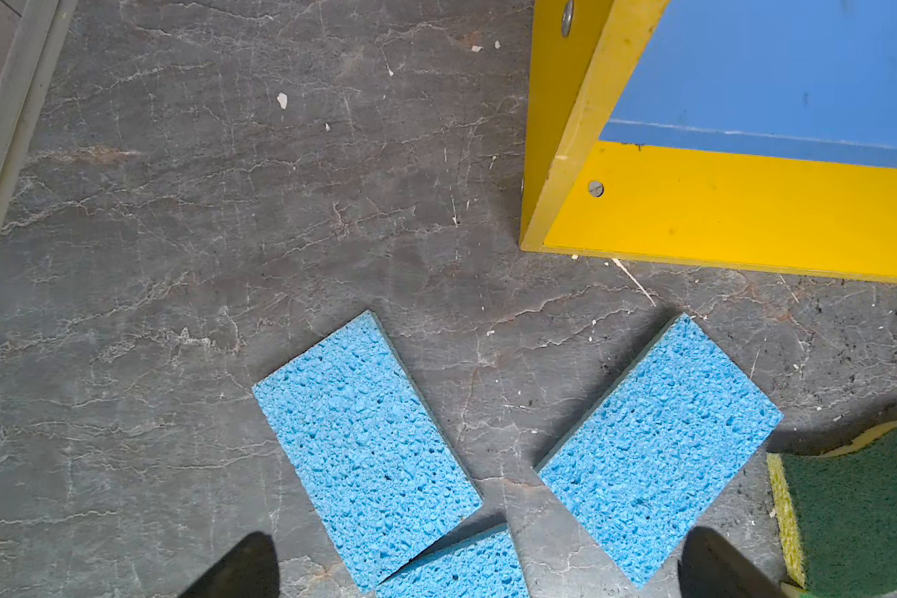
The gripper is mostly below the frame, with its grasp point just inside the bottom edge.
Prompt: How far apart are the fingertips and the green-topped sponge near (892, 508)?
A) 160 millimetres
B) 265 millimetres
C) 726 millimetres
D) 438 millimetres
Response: B)

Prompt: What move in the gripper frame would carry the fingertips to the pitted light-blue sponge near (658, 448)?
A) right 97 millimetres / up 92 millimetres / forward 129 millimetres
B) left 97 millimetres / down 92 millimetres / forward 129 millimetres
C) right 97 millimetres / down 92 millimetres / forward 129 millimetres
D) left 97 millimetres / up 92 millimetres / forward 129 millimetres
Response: C)

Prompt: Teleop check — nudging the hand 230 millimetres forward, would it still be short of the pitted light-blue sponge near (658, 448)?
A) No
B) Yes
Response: A)

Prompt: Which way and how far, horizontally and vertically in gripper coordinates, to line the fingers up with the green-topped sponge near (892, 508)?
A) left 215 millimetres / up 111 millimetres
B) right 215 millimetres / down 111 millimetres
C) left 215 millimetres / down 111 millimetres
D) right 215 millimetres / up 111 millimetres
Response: B)

